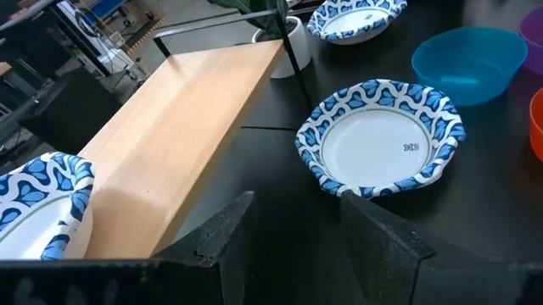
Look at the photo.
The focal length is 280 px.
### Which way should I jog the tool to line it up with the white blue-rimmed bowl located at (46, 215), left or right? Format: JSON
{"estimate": "left"}

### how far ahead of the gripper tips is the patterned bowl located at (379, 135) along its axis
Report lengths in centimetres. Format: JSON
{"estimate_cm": 24.8}

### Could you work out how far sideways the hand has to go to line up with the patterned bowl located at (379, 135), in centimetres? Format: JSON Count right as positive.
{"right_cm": 12.6}

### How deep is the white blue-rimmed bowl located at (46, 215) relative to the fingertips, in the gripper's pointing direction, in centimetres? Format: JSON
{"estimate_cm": 11.0}

